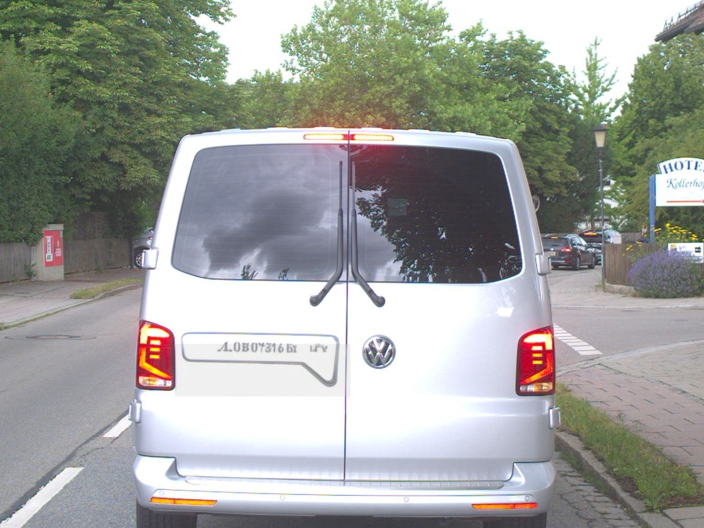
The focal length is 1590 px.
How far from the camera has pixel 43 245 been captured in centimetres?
4264

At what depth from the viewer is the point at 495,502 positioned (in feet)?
21.2

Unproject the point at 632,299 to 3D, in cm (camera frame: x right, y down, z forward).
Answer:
(582, 73, 3295)

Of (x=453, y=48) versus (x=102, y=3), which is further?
(x=453, y=48)

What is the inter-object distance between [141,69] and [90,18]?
215 cm

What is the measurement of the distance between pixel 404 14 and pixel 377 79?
3529 millimetres

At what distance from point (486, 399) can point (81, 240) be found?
136ft

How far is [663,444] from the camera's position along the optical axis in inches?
425

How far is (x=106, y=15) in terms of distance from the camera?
4539cm

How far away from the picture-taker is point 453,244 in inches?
256

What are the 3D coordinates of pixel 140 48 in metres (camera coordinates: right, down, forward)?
(-6.10, -6.18, 45.73)

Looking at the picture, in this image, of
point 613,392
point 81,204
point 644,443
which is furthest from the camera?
point 81,204

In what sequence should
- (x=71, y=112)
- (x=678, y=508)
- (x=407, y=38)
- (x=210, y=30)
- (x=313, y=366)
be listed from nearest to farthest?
(x=313, y=366) < (x=678, y=508) < (x=71, y=112) < (x=210, y=30) < (x=407, y=38)

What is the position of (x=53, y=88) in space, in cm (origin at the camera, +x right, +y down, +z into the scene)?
(-760, -446, 4031)

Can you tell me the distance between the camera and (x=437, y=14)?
78.9 meters

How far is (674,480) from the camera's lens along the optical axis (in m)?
9.31

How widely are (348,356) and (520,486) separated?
2.86 feet

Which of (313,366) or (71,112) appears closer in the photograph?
(313,366)

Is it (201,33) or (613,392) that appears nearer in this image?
(613,392)

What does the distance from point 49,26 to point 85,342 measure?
22.0 meters

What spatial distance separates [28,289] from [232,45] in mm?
13695

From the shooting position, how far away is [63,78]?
40498 mm

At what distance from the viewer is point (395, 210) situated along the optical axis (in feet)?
21.0
